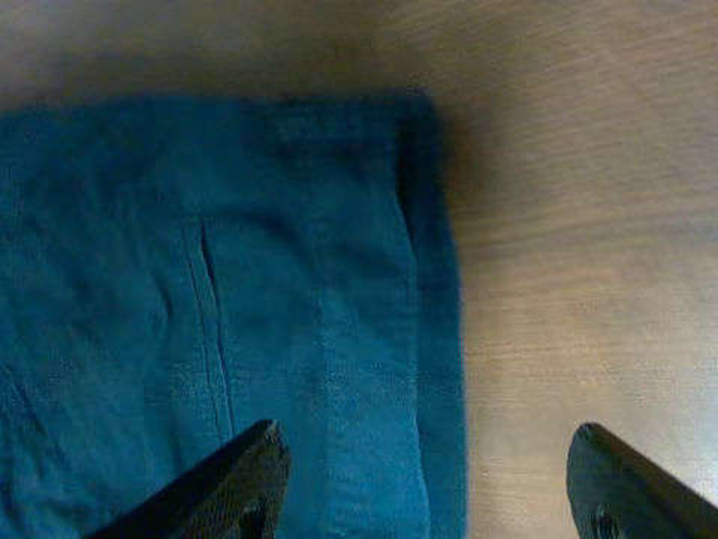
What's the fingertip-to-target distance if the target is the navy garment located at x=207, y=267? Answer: 15.4 centimetres
